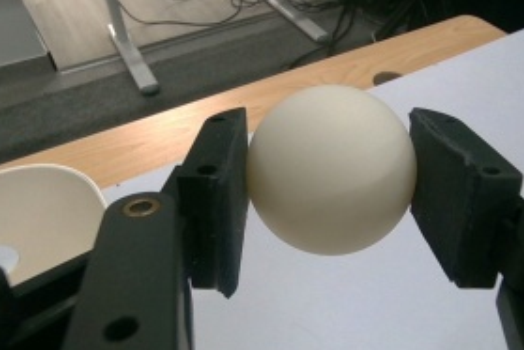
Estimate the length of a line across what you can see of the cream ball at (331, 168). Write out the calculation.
True size ≈ 4.4 cm
Edge pixels: (331, 85), (331, 254)
Size in pixels = 254 - 85 = 169 px
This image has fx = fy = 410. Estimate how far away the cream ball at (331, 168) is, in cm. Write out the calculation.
Depth = focal length · true size / size in pixels = 410 · 4.4 / 169 = 10.7 cm
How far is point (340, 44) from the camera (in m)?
1.862
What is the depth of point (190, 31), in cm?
187.4
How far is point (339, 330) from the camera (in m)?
0.281
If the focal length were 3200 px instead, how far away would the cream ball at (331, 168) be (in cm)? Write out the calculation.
Depth = focal length · true size / size in pixels = 3200 · 4.4 / 169 = 83.3 cm
